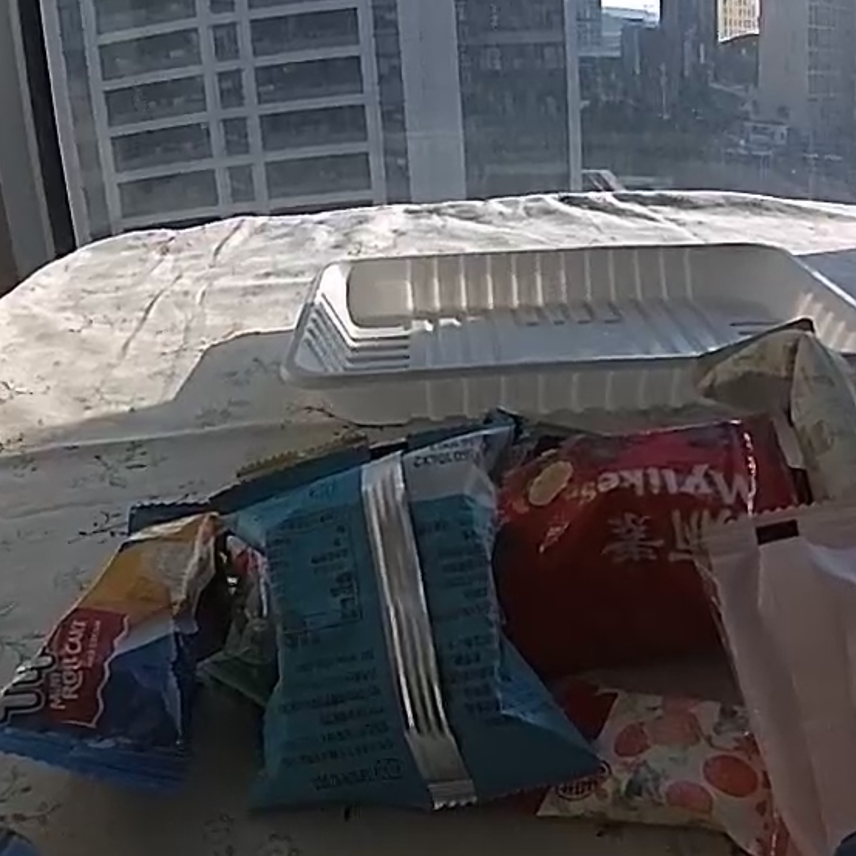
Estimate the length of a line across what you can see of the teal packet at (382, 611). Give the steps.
True size ~ 8.4 cm
Edges: (346, 466), (431, 808)
Size in pixels = sqrt((431 - 346)**2 + (808 - 466)**2) = 352 px
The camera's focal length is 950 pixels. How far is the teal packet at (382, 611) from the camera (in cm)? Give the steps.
Depth = focal length * true size / size in pixels = 950 * 8.4 / 352 = 22.7 cm
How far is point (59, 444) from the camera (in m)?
0.42
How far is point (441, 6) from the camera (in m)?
0.75
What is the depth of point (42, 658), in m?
0.22
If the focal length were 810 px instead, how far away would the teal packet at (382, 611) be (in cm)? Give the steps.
Depth = focal length * true size / size in pixels = 810 * 8.4 / 352 = 19.3 cm
